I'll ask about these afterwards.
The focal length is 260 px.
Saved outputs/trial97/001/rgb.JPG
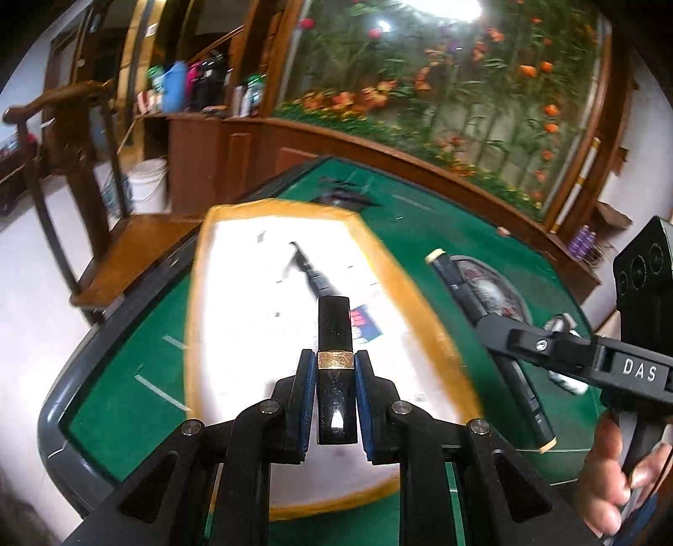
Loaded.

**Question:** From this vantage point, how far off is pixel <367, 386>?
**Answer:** ~9.0 cm

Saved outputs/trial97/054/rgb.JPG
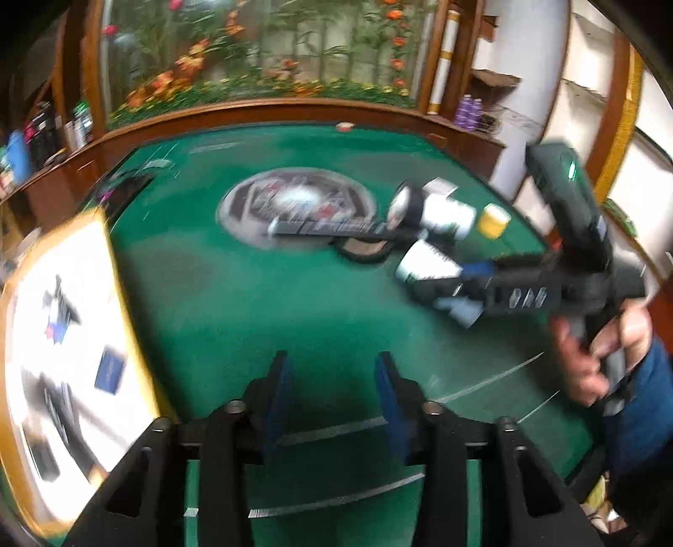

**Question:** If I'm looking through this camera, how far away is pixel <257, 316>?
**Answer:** ~19.2 cm

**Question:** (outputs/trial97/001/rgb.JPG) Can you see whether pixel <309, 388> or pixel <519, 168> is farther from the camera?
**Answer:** Pixel <519, 168>

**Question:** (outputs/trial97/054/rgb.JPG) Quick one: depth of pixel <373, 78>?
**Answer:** ~102.6 cm

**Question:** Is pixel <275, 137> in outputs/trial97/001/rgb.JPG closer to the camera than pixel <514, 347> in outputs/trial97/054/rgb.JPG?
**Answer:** Nope

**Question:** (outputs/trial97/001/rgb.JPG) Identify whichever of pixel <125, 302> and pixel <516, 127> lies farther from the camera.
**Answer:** Pixel <516, 127>

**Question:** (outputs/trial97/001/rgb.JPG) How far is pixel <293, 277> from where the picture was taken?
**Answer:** ~26.0 cm

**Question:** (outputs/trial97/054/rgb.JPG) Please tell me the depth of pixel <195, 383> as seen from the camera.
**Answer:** ~14.9 cm

